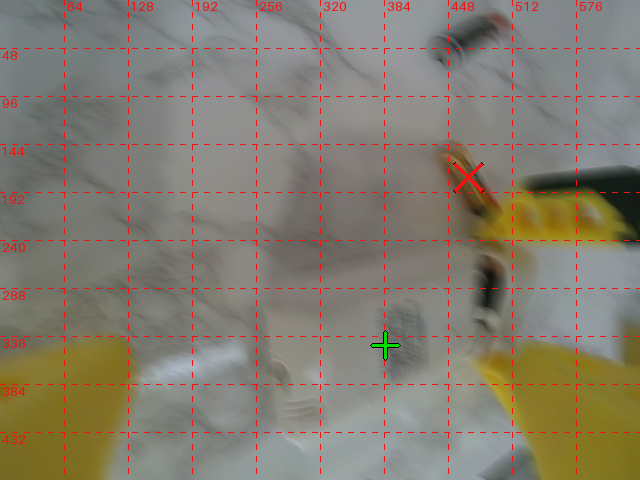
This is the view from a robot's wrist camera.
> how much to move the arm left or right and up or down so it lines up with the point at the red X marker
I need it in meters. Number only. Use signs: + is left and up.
(-0.06, 0.01)
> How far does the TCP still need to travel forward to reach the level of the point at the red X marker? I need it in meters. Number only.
0.09
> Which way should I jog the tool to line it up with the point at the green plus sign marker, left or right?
right
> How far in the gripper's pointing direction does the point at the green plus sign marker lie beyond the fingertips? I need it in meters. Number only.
0.03
